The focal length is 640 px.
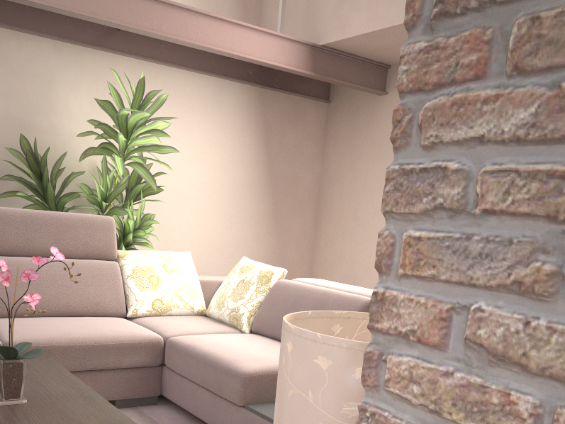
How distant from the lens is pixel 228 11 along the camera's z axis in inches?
213

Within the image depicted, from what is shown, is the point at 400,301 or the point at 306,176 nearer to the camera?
the point at 400,301

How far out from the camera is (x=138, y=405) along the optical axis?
3218 millimetres

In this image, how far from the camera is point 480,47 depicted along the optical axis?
2.50 feet

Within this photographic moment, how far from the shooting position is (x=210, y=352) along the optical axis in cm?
295

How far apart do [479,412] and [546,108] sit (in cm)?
33

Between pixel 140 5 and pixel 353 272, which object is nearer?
pixel 140 5

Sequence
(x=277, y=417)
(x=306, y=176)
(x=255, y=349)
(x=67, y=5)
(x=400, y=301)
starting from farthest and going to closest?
(x=306, y=176)
(x=67, y=5)
(x=255, y=349)
(x=277, y=417)
(x=400, y=301)

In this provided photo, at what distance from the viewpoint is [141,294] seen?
12.3 feet

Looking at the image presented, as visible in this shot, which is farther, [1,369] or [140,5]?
[140,5]

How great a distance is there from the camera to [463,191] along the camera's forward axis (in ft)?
2.49

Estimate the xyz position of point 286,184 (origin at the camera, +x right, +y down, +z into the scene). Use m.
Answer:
(0.03, -0.22, 5.67)

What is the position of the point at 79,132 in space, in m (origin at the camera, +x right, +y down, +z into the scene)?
(-1.40, -0.53, 4.67)

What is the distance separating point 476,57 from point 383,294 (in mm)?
294

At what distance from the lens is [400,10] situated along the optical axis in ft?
14.0

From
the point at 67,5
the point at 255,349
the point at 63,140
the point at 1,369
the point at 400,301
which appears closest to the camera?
the point at 400,301

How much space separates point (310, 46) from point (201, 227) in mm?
1537

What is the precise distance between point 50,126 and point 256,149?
1.64 meters

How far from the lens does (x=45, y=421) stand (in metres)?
1.87

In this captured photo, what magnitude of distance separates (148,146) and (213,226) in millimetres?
1313

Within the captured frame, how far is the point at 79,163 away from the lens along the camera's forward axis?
4.67 metres

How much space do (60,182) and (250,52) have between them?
1555 mm

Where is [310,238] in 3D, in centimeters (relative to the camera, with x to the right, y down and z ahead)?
(25, 24, 584)
